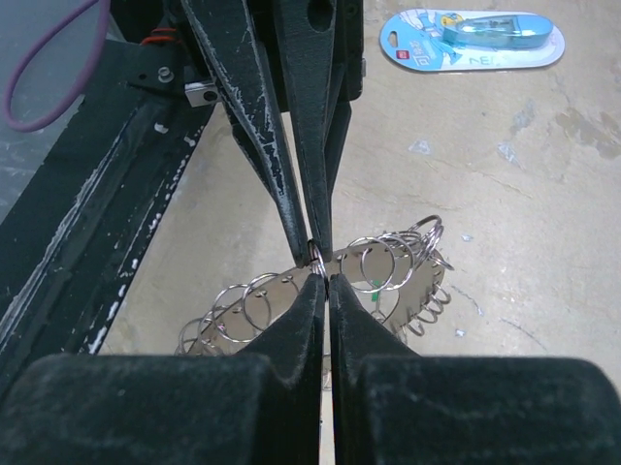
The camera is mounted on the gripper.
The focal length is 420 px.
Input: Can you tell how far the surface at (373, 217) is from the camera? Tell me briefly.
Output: 31.5cm, roughly.
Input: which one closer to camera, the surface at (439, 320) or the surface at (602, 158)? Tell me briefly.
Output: Going with the surface at (439, 320).
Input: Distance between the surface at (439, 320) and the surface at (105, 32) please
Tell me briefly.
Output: approx 39.0cm
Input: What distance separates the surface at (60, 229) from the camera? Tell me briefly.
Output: Approximately 31.7cm.
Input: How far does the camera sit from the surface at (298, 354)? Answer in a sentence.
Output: It's roughly 7.9cm from the lens.
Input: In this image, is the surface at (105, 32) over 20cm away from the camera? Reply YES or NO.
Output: YES.
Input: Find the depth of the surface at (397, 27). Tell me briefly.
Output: 39.6cm, roughly.
